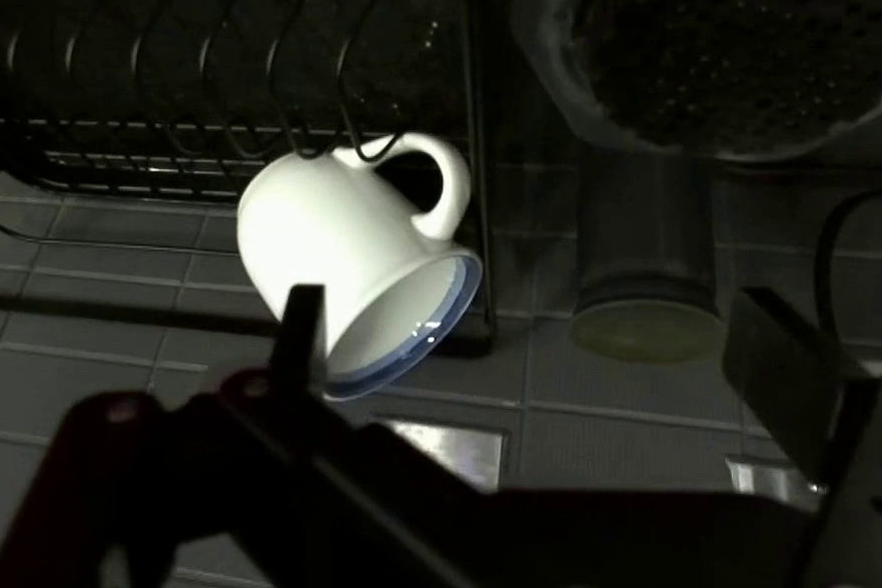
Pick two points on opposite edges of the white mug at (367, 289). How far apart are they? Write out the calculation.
True span ≈ 11.6 cm
Edges: (343, 149), (384, 385)
Apparent span = sqrt((384 - 343)^2 + (385 - 149)^2) = 240 px
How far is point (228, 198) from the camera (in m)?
0.430
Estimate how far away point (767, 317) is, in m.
0.143
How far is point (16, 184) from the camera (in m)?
0.480
